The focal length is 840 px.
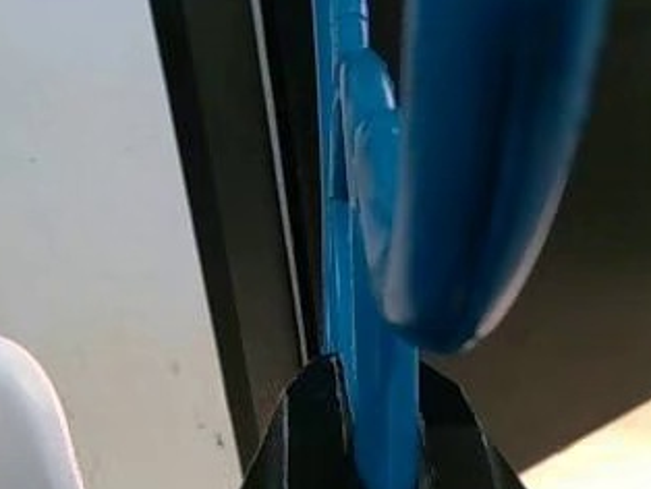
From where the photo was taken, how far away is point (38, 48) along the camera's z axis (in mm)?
818

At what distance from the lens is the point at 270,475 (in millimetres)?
74

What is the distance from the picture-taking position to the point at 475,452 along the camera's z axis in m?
0.08

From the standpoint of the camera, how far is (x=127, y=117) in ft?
2.69

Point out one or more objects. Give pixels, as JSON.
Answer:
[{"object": "hanger", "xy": [359, 195]}]

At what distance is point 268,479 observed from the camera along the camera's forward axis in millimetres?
74

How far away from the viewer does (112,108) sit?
82.0 cm

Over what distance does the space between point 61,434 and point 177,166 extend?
0.43m

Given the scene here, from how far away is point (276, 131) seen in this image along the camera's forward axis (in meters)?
0.95

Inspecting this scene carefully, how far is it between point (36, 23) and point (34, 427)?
50.4 cm

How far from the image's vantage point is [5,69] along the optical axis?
84.2 centimetres

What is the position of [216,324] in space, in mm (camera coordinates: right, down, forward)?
(-117, 85, 904)

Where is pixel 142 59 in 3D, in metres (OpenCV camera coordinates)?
(-0.171, -0.174, 0.786)
